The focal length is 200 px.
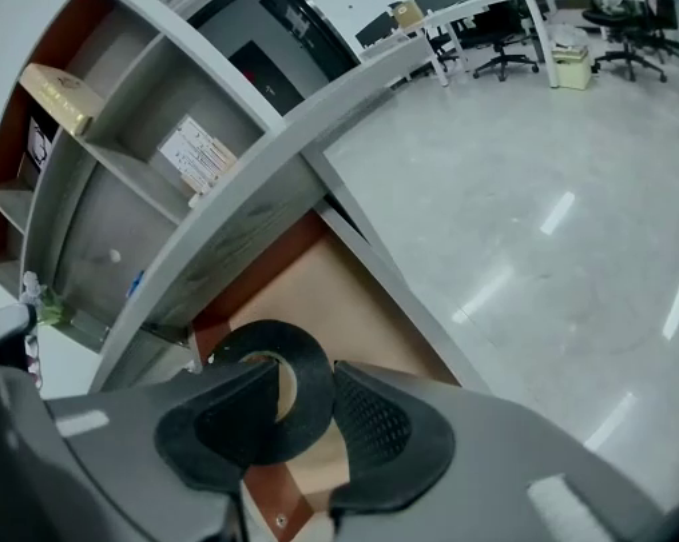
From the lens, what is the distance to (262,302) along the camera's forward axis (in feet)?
0.701

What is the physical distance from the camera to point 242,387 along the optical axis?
7.3cm

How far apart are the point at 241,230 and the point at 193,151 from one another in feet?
1.058

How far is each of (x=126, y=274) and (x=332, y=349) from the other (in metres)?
0.694

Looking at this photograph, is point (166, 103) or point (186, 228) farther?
point (166, 103)

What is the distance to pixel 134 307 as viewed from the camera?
0.252 feet

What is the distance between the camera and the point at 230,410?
6.4 cm

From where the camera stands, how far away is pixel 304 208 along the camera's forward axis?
0.154 m

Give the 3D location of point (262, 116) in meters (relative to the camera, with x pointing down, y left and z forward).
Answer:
(-0.279, 0.130, 0.289)

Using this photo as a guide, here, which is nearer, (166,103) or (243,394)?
(243,394)

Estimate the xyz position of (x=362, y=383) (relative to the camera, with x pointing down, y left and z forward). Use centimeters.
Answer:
(5.0, -1.1, 8.4)

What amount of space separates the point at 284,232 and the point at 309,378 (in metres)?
0.127

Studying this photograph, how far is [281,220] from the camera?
149 mm

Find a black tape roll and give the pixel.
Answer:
[262, 330]

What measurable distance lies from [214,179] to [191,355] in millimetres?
313

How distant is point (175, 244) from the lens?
0.074 metres

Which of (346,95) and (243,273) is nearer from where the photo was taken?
(346,95)

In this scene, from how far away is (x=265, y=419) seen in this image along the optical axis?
9.0 centimetres
